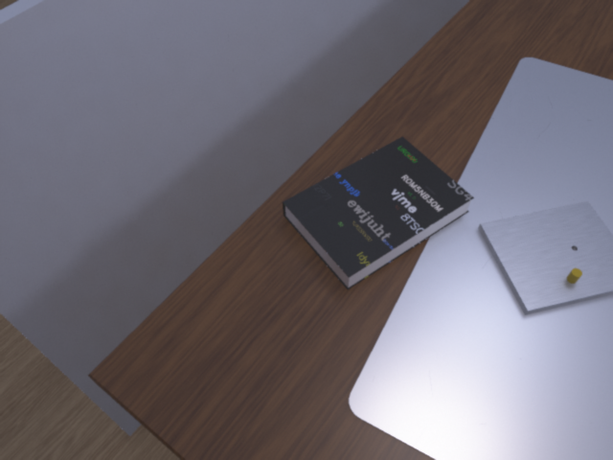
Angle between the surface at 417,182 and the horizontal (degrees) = 0
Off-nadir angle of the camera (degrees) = 36
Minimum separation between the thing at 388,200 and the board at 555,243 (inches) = 1
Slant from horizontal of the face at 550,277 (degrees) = 0
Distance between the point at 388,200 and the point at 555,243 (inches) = 7
